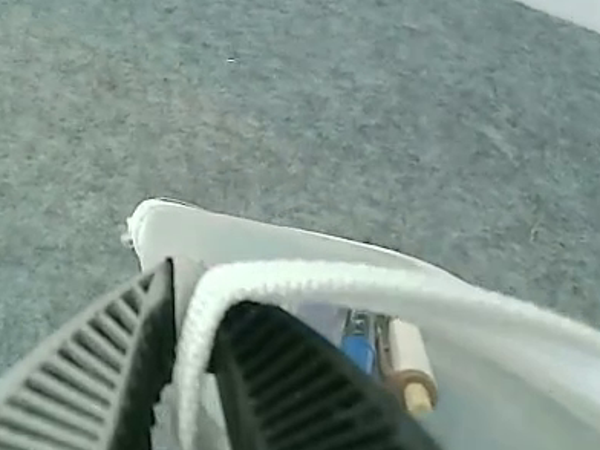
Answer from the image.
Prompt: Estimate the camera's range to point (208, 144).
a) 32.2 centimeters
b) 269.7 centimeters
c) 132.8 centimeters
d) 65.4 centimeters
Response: a

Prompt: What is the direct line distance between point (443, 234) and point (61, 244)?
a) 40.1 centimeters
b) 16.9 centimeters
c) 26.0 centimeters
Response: b

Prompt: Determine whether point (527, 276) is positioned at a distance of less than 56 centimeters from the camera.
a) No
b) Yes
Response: b

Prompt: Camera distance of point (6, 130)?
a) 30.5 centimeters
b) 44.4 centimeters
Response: a

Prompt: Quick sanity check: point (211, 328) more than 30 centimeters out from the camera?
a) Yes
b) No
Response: b

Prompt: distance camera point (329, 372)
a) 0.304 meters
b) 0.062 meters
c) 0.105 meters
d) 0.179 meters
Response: c

